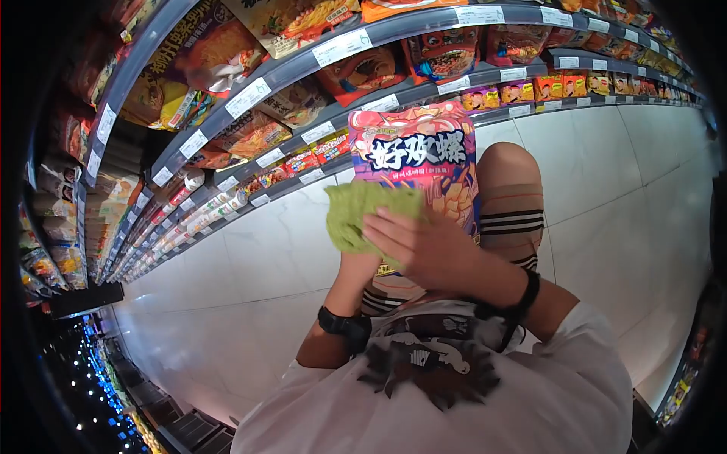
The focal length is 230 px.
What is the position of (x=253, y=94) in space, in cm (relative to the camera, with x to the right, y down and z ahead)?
(-22.5, -25.4, 33.7)

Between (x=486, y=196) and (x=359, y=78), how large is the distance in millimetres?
386

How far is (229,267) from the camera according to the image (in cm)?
117.8

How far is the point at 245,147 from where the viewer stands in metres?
0.558

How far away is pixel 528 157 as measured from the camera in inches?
14.24

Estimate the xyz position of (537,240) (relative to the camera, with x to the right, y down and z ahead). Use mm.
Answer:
(333, 21, 388)

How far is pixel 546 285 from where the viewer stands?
0.859ft

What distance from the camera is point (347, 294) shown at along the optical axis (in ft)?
1.119

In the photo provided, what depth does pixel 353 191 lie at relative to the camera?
308 mm

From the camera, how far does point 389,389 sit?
0.220m

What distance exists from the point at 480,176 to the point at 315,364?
1.445 ft

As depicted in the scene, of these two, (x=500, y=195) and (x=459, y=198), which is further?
(x=500, y=195)

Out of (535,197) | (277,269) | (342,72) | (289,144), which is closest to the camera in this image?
(535,197)

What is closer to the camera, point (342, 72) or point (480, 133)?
point (342, 72)

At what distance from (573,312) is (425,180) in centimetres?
30.0

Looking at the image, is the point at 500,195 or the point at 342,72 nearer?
the point at 500,195

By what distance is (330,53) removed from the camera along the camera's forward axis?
0.982ft

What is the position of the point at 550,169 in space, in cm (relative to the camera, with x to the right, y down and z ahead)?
(72.9, -25.2, 73.6)

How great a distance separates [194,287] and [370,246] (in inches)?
63.93

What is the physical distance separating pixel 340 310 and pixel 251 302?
106.7cm

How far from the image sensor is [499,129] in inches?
30.70

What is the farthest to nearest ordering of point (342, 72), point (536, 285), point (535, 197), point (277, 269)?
point (277, 269), point (342, 72), point (535, 197), point (536, 285)

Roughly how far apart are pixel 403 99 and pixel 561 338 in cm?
62.2
